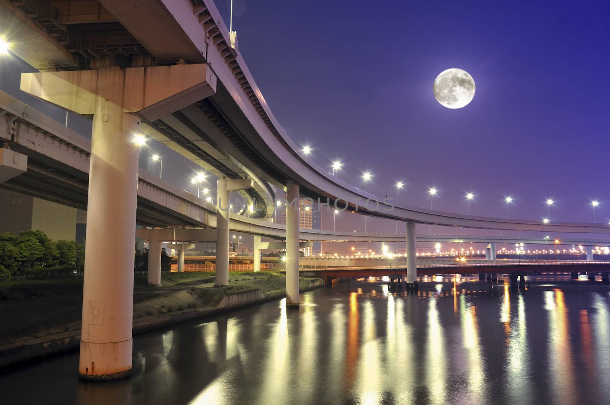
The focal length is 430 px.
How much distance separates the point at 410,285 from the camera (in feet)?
241

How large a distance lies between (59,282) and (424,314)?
113 feet

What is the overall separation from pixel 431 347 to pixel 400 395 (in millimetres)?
10217

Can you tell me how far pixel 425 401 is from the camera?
552 inches

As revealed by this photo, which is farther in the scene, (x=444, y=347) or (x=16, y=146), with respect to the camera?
(x=444, y=347)

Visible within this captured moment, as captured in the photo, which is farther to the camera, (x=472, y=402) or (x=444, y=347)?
(x=444, y=347)

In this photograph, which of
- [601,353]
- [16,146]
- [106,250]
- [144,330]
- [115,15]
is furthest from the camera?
[144,330]

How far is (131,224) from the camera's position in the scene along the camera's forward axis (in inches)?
634

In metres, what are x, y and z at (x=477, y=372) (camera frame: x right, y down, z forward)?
(7.29, 7.22, 18.08)

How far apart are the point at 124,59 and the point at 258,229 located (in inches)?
2080

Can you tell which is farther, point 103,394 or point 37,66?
point 37,66

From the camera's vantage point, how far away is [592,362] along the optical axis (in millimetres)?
20453

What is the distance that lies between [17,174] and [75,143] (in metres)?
5.29

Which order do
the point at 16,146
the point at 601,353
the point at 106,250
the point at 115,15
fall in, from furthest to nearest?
the point at 601,353 → the point at 16,146 → the point at 106,250 → the point at 115,15

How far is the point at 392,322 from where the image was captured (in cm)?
3450

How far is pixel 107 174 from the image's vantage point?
15617 mm

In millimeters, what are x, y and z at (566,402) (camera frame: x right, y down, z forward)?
(8832, 6754, 14406)

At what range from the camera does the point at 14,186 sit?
30.2 metres

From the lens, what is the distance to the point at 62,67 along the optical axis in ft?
58.0

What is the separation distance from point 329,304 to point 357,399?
35.0 metres

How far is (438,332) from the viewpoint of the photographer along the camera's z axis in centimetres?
2978

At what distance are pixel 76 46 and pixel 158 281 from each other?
4245cm

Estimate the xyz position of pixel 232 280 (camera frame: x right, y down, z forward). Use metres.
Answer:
(-10.53, 11.34, 62.25)
